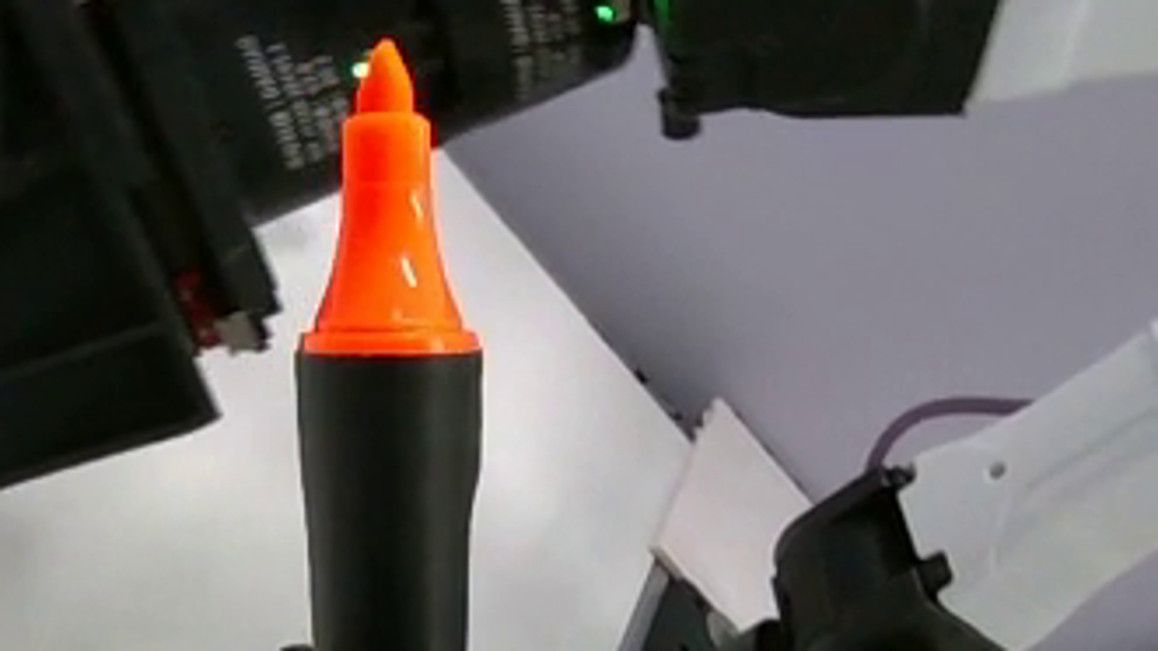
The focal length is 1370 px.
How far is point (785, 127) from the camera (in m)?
0.731
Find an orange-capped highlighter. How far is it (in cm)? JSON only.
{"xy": [386, 355], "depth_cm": 11.5}
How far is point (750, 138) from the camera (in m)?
0.739
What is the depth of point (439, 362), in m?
0.116
